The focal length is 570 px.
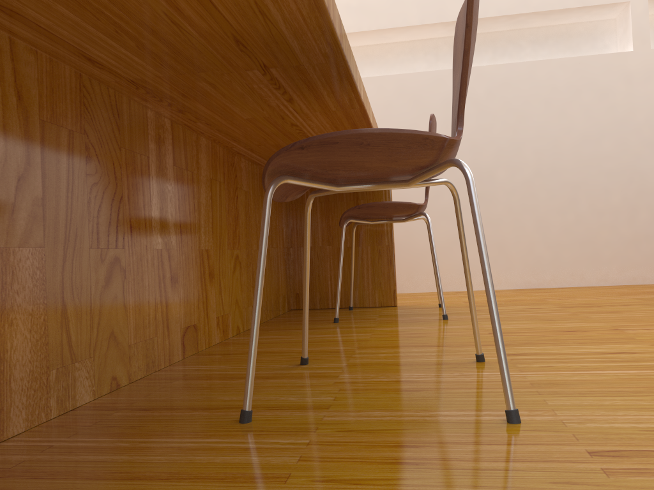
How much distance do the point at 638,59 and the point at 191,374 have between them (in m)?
2.87

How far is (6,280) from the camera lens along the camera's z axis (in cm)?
77

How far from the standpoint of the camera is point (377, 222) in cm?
206

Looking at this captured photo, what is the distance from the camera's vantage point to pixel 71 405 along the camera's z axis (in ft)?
2.94

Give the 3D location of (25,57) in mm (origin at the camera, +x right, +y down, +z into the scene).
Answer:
(-443, -277, 833)

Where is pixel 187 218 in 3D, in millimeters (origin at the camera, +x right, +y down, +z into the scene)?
(-341, -65, 1385)

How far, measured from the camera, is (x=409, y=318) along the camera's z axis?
1.91 m

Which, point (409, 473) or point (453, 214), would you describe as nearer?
point (409, 473)

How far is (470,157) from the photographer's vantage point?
3.05m

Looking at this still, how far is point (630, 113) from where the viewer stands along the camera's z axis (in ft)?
9.60

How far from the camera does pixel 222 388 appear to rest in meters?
1.00

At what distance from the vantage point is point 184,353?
52.2 inches

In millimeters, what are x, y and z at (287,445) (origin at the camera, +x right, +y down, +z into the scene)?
(-47, 241, 682)

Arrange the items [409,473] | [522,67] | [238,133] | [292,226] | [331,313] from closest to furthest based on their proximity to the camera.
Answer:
[409,473] → [238,133] → [331,313] → [292,226] → [522,67]

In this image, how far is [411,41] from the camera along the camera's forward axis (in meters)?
3.33

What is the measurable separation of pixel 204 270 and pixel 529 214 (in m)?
2.08

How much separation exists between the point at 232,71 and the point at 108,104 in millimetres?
252

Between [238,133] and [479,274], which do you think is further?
[479,274]

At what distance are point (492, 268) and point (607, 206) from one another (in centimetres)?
67

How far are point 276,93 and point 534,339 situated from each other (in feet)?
2.75

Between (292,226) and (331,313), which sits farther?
(292,226)

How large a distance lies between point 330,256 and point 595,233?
1.49 metres

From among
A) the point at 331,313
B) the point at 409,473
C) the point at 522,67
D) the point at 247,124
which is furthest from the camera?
the point at 522,67
